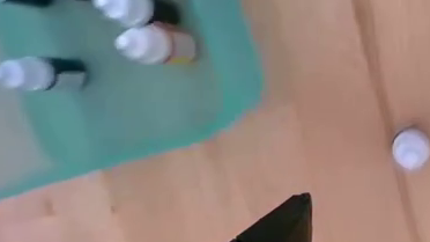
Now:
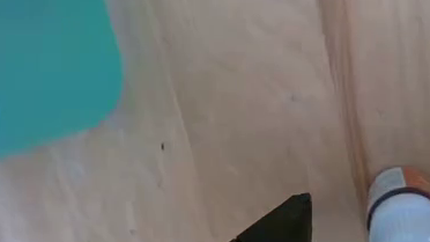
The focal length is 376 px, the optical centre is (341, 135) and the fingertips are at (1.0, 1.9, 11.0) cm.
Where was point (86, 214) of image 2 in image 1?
[244, 170]
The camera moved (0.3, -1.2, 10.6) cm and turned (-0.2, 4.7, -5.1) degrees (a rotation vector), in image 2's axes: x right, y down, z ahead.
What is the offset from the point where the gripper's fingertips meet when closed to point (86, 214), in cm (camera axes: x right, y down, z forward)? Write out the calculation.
Same point in image 1: (244, 170)
Lens distortion: small
With the camera's turn undone = (244, 170) rotated by (0.2, -4.7, 5.1) degrees = (208, 159)
Parallax in x = 208 - 86 = 122 px
Pixels from centre = 208 - 341 = -133 px
Depth = (focal length * move right - pixels from centre * move ahead) / parallax = (376 * 0.3 - (-133) * 10.6) / 122 = (112.8 - (-1409.8)) / 122 = 1522.6 / 122 = 12.5 cm
Right of the camera = (x - centre x) * depth / focal length = (86 - 341) * 12.5 / 376 = -8.5 cm
Down from the camera = (y - centre y) * depth / focal length = (214 - 135) * 12.5 / 376 = 2.6 cm
From the fingertips = (right, down, depth) - fingertips = (-8.5, 2.6, 12.5) - (1.0, 1.9, 11.0) = (-9.5, 0.7, 1.5) cm
Between the fingers? no
